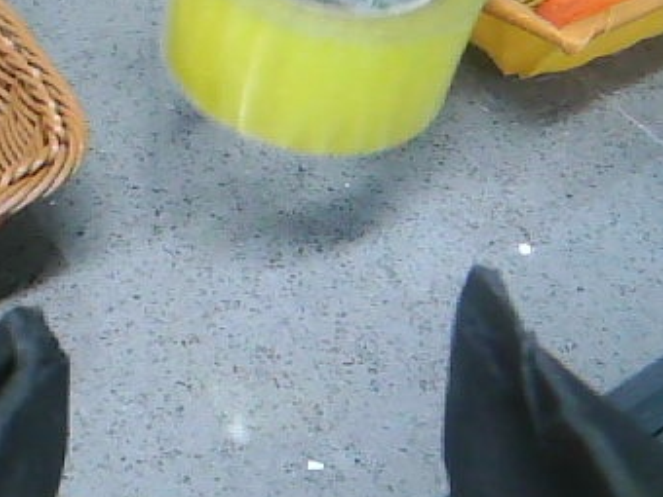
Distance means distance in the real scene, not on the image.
How far is the spot at pixel (630, 149) located from the spot at pixel (262, 76)? -> That's roughly 227mm.
Measure how far the spot at pixel (365, 414) and the spot at pixel (73, 371) are from each other. -> It's about 105mm.
From this vantage point, how far off is the spot at pixel (630, 149)? -> It's 461mm away.
If I'm looking through this camera, how far away is the spot at pixel (172, 207)? -> Looks like 399mm.
Compute the depth of the spot at pixel (365, 414) in camera coordinates. -> The camera is 348mm from the spot at pixel (365, 414).
Estimate depth: the spot at pixel (73, 371). -> Depth: 339mm.
